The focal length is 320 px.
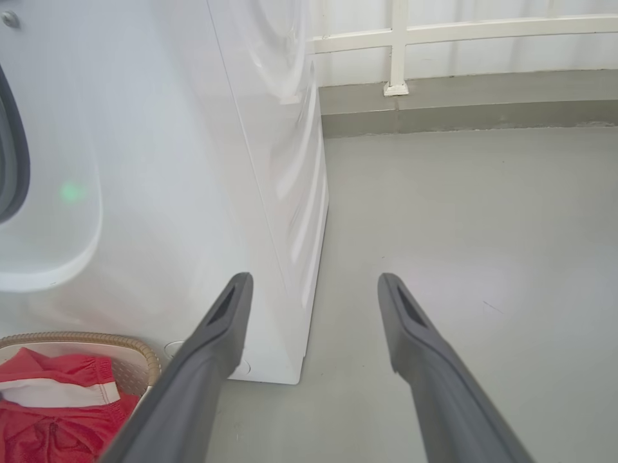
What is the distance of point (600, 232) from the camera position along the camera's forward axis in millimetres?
592

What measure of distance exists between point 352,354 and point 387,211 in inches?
14.49

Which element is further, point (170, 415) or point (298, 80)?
point (298, 80)

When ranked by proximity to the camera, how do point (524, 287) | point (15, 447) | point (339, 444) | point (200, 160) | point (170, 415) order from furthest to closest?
point (524, 287)
point (339, 444)
point (15, 447)
point (200, 160)
point (170, 415)

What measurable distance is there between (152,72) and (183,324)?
25.5 cm

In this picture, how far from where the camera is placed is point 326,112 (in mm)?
1021

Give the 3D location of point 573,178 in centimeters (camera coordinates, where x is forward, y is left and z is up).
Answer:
(73.4, -61.2, 12.3)

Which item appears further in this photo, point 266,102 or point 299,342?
point 299,342

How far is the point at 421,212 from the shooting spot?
713 mm

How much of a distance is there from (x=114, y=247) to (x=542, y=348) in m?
0.551

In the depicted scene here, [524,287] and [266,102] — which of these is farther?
[524,287]

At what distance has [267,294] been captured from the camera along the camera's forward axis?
0.947 ft

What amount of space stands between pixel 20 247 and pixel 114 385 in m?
0.182

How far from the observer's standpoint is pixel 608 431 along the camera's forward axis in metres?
0.346

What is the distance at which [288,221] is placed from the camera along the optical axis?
359 mm

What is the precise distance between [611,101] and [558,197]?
0.427 metres

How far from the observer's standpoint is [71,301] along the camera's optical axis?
1.086 feet

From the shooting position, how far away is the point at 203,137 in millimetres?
187

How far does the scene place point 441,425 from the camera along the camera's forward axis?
59 millimetres

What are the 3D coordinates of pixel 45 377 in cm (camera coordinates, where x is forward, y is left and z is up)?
(32.2, 29.1, -16.0)

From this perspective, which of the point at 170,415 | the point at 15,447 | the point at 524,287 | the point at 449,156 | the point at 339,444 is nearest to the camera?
the point at 170,415

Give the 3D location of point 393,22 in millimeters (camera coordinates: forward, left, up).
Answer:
(948, -240, 603)

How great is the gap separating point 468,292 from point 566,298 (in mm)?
148
